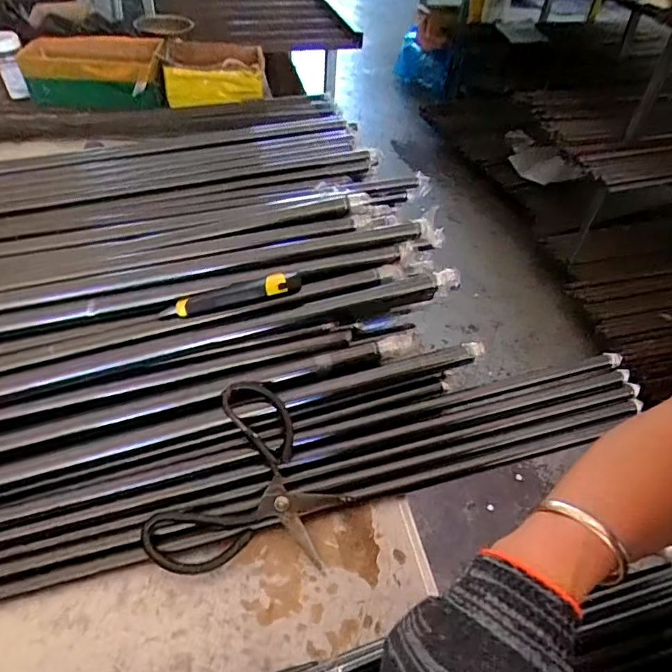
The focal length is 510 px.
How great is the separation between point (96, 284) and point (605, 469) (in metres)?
0.507

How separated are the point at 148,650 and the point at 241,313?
321 mm

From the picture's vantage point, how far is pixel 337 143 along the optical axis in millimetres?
849

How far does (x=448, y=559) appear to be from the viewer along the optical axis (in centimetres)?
126.9

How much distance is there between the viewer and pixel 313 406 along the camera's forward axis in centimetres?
53.3

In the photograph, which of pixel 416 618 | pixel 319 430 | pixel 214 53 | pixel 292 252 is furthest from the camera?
pixel 214 53

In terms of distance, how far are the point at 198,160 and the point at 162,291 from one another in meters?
0.321

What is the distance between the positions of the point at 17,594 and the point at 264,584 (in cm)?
20.5

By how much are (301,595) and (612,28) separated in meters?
2.382

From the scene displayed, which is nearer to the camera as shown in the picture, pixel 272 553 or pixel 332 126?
pixel 272 553

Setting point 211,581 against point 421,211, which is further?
point 421,211

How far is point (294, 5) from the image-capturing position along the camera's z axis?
1622 mm

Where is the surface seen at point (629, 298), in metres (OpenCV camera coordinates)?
(1.040, -0.132, 1.796)

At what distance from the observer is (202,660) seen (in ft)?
1.327

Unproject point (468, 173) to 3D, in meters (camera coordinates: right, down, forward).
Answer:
(0.578, -0.711, 2.213)

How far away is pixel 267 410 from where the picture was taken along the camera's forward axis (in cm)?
50.6

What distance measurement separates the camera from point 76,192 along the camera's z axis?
743 mm

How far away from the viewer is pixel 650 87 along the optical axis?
1.772m

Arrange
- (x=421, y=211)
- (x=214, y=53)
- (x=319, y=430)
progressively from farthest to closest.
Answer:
(x=214, y=53), (x=421, y=211), (x=319, y=430)

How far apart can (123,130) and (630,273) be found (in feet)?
6.119

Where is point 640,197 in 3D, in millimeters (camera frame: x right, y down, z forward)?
(1279, -582, 2129)

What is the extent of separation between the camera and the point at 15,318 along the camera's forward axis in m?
0.519
